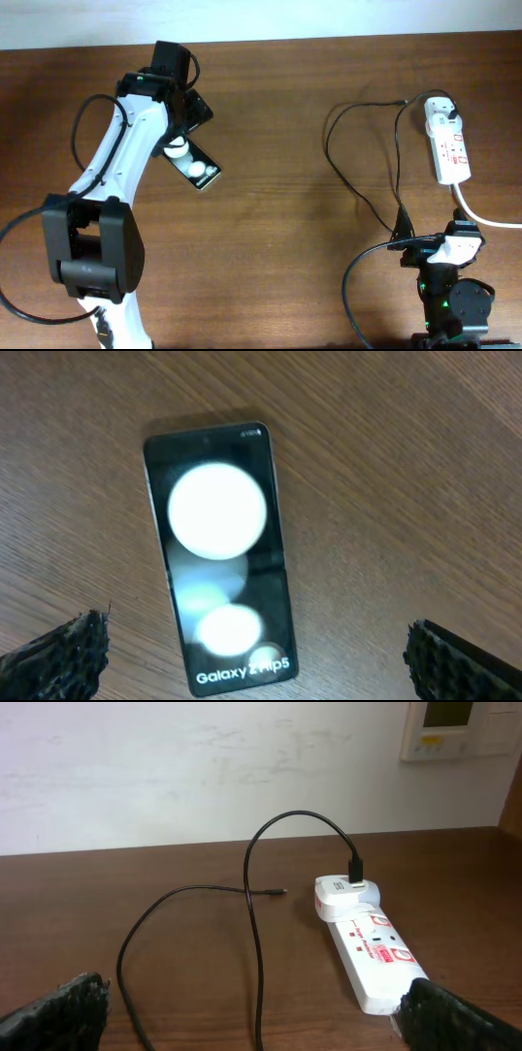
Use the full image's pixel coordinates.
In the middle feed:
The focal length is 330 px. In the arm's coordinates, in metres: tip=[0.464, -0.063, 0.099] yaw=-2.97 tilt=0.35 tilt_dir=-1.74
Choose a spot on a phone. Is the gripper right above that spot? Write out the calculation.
Phone: at (220, 556)
Spot straight below the gripper: (241, 555)
Offset right in the picture ≈ -0.012 m
Offset up in the picture ≈ -0.001 m
Picture right, in the arm's axes = (cos(yaw), sin(yaw)) = (cos(-2.97), sin(-2.97)) = (-0.985, -0.171)
Picture up, in the arm's axes = (-sin(yaw), cos(yaw)) = (0.171, -0.985)
Move = offset right × picture right + offset up × picture up = -0.012 × (-0.985, -0.171) + (-0.001) × (0.171, -0.985) = (0.012, 0.003) m
Target = tip + move = (0.464, -0.063) + (0.012, 0.003) = (0.476, -0.060) m
Length of the move = √(0.012² + 0.003²) = 0.012 m
Lined up (within 0.02 m)? 0.012 < 0.02, so yes
